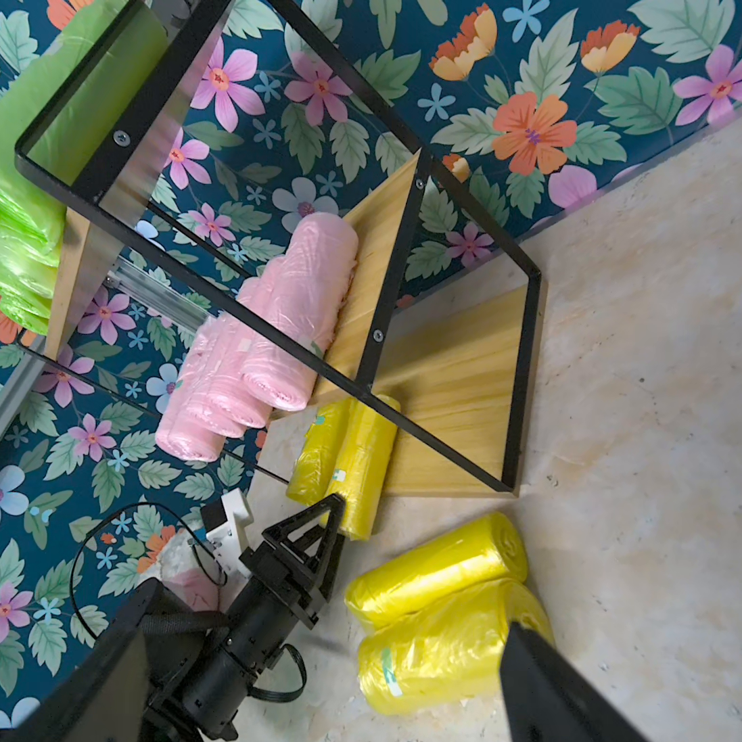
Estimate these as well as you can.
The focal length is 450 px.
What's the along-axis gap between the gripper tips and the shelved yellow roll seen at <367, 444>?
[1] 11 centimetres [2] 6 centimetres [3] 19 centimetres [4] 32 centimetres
4
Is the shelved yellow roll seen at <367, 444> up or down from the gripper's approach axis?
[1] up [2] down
2
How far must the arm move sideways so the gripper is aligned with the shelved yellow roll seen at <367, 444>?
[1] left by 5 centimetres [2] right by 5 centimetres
2
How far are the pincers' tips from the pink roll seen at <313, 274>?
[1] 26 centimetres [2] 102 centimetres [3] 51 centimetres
1
